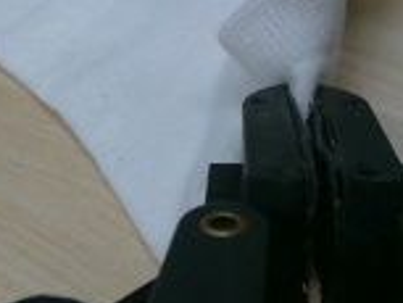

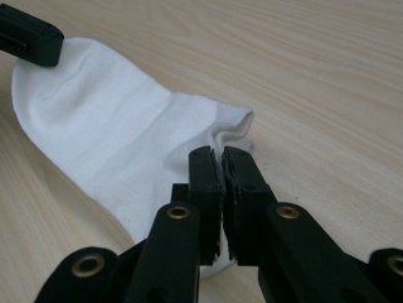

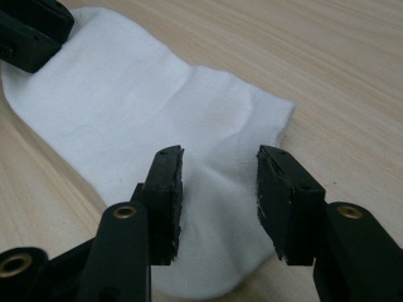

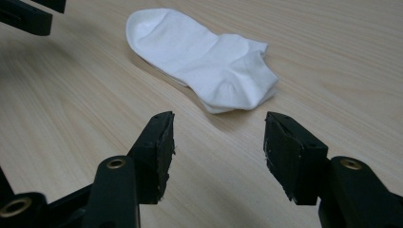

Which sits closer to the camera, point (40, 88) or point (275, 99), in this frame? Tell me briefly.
In the depth comparison of point (40, 88) and point (275, 99), the closer one is point (275, 99).
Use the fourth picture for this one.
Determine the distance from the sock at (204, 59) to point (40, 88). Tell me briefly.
Straight-line distance, the sock at (204, 59) to point (40, 88): 17.7cm.
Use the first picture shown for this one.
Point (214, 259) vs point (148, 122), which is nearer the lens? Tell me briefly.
In the comparison between point (214, 259) and point (148, 122), the closer to the camera is point (214, 259).
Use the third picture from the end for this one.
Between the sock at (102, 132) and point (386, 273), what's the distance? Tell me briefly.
A straight line from the sock at (102, 132) to point (386, 273) would be 16.4cm long.
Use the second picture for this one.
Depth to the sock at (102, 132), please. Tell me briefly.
Seen from the camera, the sock at (102, 132) lies at a depth of 17.8cm.
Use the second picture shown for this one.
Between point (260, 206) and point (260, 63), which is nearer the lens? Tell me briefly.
Between point (260, 63) and point (260, 206), the one that comes first in depth is point (260, 206).
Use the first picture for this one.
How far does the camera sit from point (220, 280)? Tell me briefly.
Seen from the camera, point (220, 280) lies at a depth of 6.2cm.
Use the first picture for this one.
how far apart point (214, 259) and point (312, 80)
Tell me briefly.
The estimated distance from point (312, 80) to point (214, 259) is 4.2cm.
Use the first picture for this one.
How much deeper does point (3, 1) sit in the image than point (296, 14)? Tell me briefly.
Seen from the camera, point (3, 1) lies further off than point (296, 14) by about 6.4cm.
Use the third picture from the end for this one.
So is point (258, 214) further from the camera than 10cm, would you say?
No
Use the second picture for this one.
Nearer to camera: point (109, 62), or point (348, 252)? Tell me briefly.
For point (109, 62) versus point (348, 252), closer to the camera is point (348, 252).
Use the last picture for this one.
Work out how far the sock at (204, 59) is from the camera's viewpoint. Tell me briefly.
The z-distance from the camera to the sock at (204, 59) is 21.4cm.
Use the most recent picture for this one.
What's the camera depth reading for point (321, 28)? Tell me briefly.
Measured from the camera, point (321, 28) is 24.0cm away.
